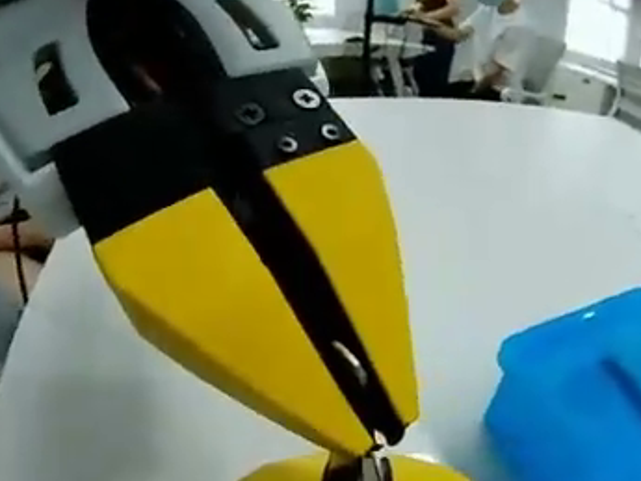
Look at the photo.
**What's the range from the camera to the spot at (196, 413)?
[A] 62 mm [B] 37 mm [C] 104 mm [D] 174 mm**
D

**Need depth of the spot at (391, 19) from the camera.
[A] 3055 mm [B] 1665 mm**
B

**how far away is the spot at (506, 355) from the camera in this shot
[A] 138 mm [B] 74 mm**
A

